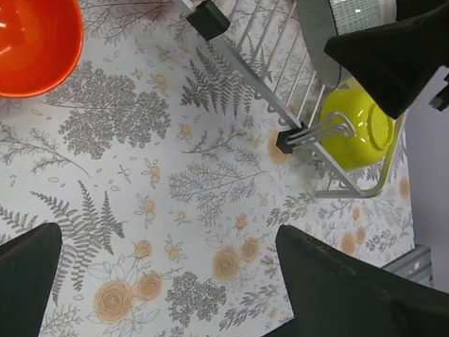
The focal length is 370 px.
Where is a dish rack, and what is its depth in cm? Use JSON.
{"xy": [305, 133], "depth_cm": 40.9}
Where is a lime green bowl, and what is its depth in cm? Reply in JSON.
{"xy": [364, 150], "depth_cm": 44.7}
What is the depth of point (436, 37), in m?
0.223
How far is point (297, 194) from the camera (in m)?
0.512
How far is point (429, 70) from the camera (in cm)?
23.5
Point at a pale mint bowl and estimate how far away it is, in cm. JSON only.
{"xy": [336, 3], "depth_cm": 27.2}
